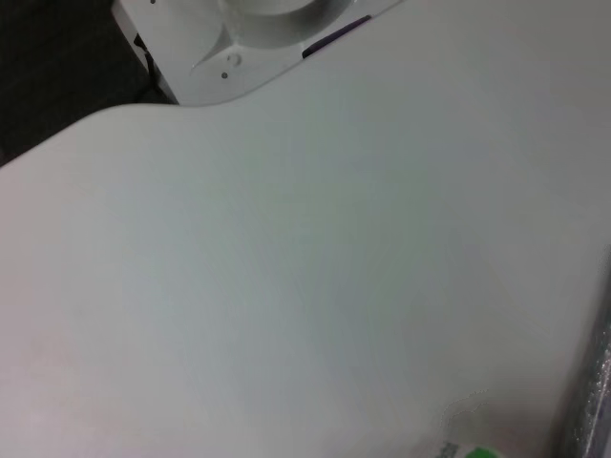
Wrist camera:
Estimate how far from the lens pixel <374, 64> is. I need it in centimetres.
22.1
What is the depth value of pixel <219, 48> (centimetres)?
73.3
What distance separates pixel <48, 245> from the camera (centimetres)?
22.3
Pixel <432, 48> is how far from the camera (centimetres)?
21.9
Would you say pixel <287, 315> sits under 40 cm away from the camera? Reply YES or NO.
YES
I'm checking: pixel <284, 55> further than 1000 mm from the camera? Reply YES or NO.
NO
